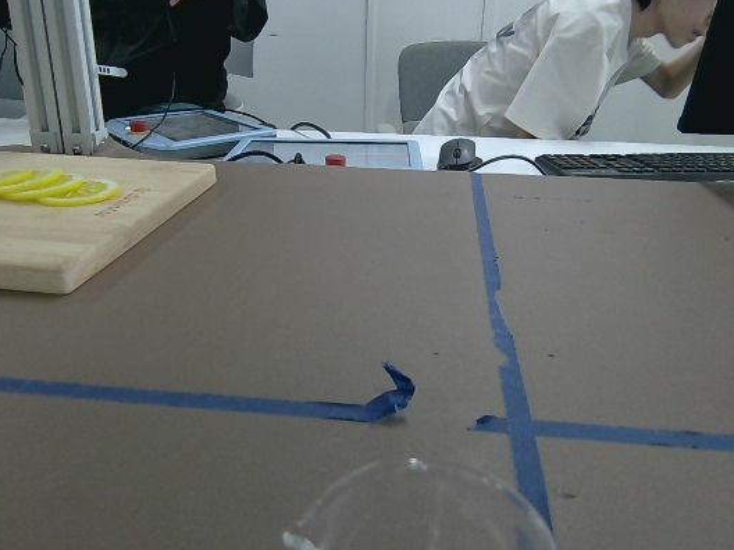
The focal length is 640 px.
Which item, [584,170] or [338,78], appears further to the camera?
[338,78]

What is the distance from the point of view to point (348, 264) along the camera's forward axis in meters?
0.408

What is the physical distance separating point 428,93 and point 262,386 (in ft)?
6.276

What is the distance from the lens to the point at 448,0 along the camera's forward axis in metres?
2.312

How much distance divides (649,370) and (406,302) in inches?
5.03

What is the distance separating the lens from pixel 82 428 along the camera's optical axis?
25.2 centimetres

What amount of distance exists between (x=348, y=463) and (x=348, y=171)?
41.3 centimetres

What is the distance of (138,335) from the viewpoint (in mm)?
320

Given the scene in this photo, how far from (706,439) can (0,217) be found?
425 millimetres

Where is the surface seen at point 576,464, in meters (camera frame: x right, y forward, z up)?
(0.078, 0.241, -0.070)

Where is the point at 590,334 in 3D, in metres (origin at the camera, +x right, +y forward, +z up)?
(0.114, 0.332, -0.030)

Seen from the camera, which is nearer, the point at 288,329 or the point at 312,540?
the point at 312,540

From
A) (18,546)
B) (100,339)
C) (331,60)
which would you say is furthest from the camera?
(331,60)

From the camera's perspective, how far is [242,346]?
1.026 feet

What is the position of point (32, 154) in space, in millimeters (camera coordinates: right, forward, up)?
(-304, 580, 109)

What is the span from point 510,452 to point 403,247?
8.29 inches

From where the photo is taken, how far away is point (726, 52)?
0.616 meters

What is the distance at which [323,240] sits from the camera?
1.463 feet

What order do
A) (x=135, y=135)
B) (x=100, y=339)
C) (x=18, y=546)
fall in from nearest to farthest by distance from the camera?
(x=18, y=546) → (x=100, y=339) → (x=135, y=135)

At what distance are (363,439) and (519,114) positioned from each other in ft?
3.978

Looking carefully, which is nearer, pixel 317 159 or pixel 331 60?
pixel 317 159

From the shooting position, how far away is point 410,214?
501mm

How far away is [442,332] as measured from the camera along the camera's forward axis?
33.0 cm
